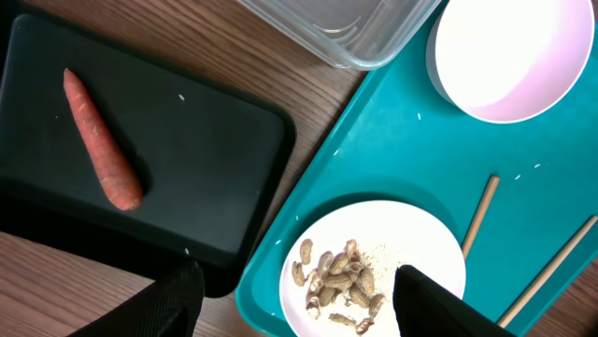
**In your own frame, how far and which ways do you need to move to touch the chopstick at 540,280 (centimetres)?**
Right 26.2 cm / down 17.9 cm / forward 17.0 cm.

